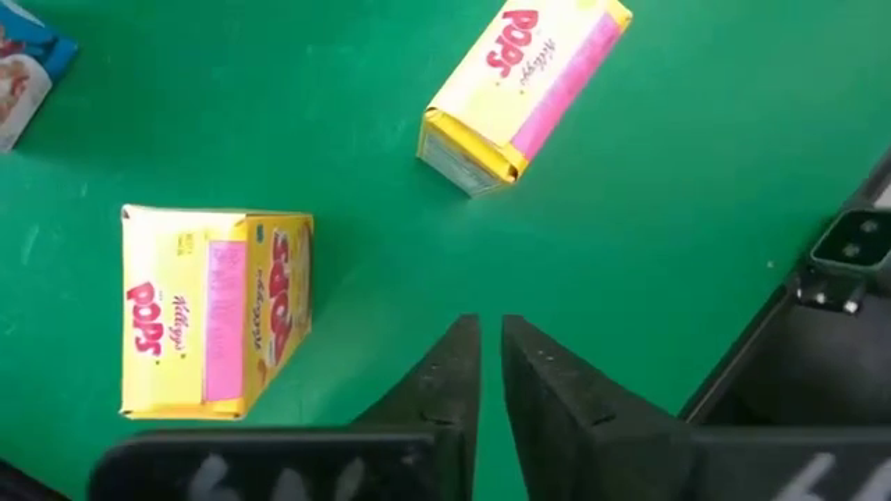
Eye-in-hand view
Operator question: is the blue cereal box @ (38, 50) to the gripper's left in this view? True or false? True.
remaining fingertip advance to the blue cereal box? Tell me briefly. Approximately 15.0 cm.
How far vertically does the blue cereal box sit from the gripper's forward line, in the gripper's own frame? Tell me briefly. The blue cereal box is 7.5 cm up.
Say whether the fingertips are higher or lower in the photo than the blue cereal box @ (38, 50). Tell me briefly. The fingertips are lower in the photo.
